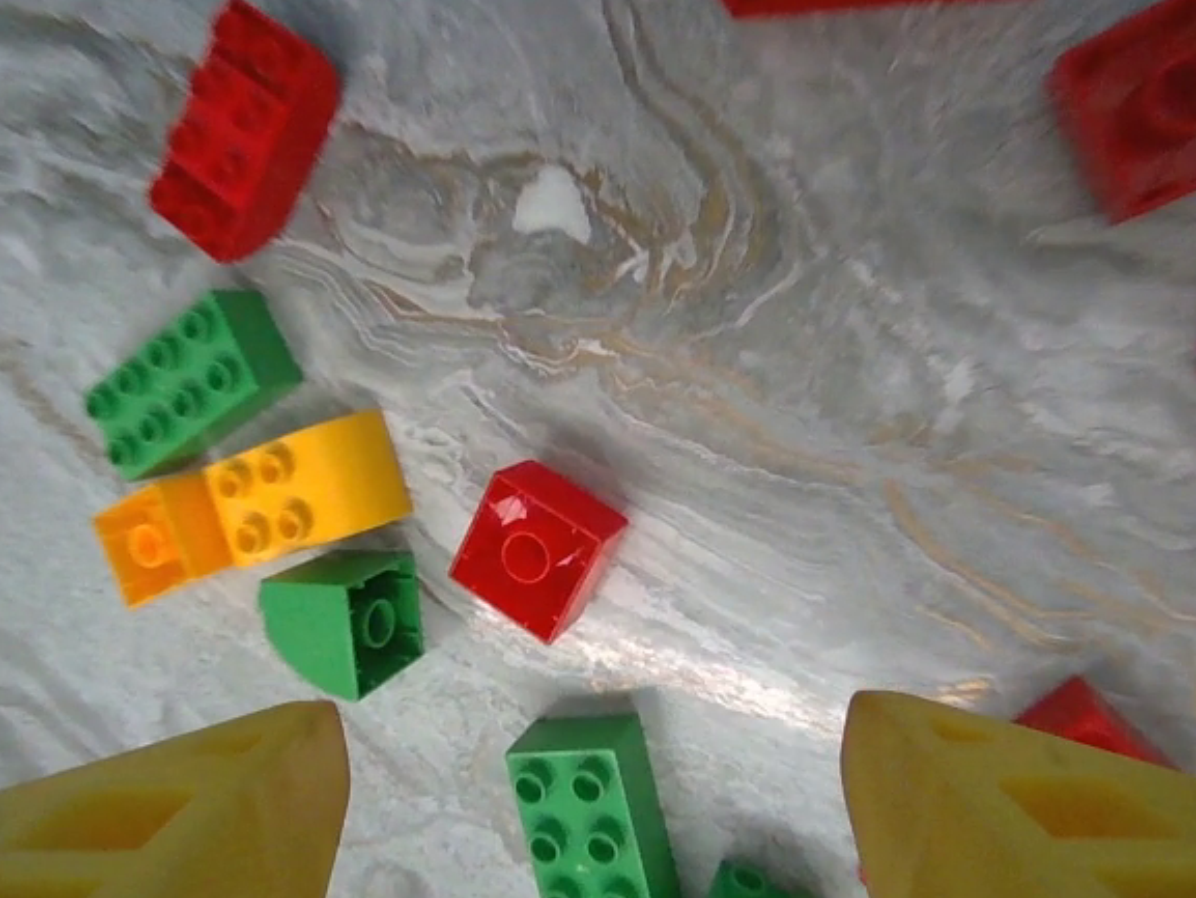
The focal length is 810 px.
(1) Can I get the width of the tall green brick at [343, 616]?
[A] 17.2cm
[B] 1.9cm
[C] 4.0cm
[D] 8.3cm
Solution: C
(2) distance from the tall green brick at [343, 616] to the small red plastic brick at [539, 538]?
[A] 5.7cm
[B] 0.8cm
[C] 1.5cm
[D] 3.0cm
Solution: A
(3) How wide should I open the fingers to get around the small red plastic brick at [539, 538]?
[A] 1.6cm
[B] 3.3cm
Solution: B
